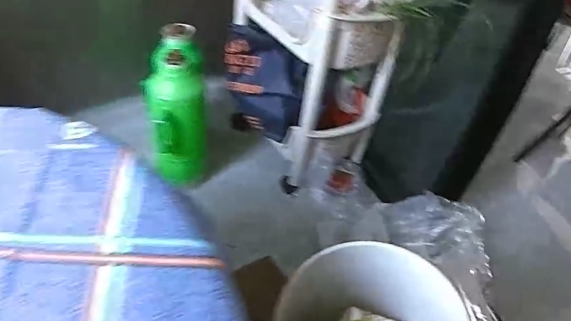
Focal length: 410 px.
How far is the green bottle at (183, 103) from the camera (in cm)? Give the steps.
Actual size ≈ 12.9 cm
Endpoints: (146, 107), (205, 102)
Apparent size = sqrt((205 - 146)^2 + (107 - 102)^2) = 59 px
Distance from the camera = focal length * actual size / apparent size = 410 * 12.9 / 59 = 89.6 cm
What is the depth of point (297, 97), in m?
0.87
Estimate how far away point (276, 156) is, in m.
1.12
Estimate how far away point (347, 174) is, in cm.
101.2
